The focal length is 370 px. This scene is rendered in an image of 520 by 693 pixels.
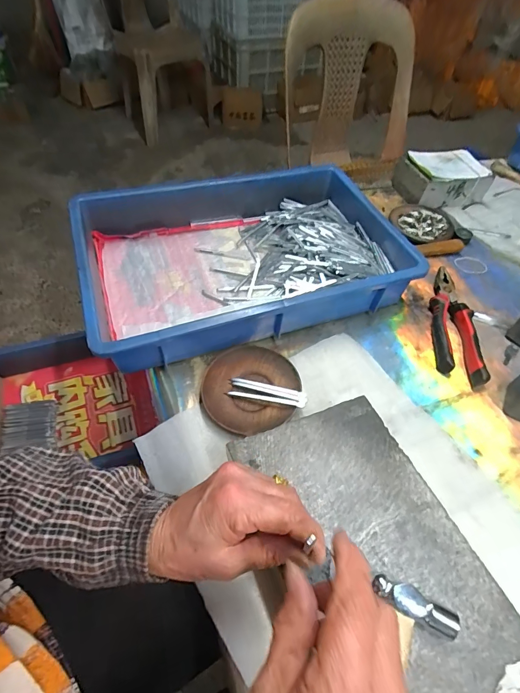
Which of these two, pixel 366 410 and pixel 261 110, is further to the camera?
pixel 261 110

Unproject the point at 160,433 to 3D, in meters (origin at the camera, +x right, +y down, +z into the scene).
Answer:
(-0.112, 0.099, 0.422)

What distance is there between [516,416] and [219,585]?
0.378 m

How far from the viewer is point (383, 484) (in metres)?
0.331

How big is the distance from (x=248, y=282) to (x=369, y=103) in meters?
2.072

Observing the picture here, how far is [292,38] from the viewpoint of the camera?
0.820m

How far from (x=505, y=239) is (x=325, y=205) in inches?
12.96

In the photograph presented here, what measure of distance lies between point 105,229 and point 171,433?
0.353m

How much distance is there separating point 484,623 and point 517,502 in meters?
0.158

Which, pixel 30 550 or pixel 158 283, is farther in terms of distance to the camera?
pixel 158 283

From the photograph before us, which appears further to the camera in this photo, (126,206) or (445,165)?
(445,165)

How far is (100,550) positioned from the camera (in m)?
0.241

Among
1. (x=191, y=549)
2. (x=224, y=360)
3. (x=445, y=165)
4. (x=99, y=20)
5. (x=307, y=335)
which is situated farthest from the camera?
(x=99, y=20)

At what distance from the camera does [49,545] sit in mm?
243

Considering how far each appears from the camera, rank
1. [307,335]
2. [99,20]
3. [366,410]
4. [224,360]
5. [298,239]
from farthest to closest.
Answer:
[99,20] > [298,239] > [307,335] > [224,360] > [366,410]

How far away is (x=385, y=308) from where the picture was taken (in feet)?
1.771

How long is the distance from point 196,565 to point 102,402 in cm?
57.1

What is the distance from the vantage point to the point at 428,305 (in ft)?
1.836

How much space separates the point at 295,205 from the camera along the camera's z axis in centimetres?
63.8

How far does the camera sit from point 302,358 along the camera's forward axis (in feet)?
1.584

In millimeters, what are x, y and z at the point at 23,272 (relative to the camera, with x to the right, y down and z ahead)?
(-840, -263, 1324)

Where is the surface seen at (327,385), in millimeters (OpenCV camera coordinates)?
(85, 49, 463)

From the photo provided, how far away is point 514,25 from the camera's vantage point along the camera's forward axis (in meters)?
1.905
